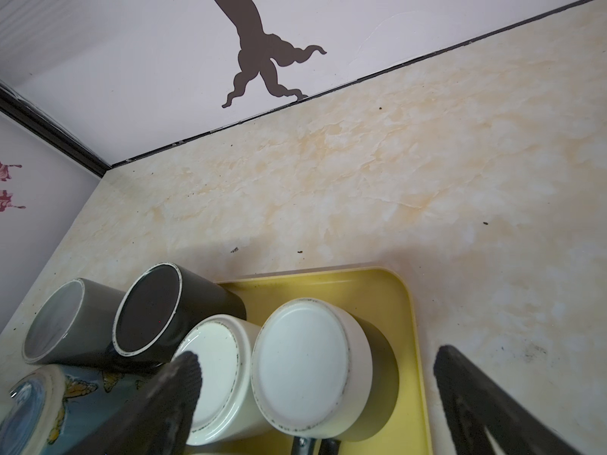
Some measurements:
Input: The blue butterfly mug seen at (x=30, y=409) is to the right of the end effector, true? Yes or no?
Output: No
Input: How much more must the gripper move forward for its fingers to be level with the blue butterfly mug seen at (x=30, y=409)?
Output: 2.2 inches
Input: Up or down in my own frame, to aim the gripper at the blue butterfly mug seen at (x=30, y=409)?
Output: Down
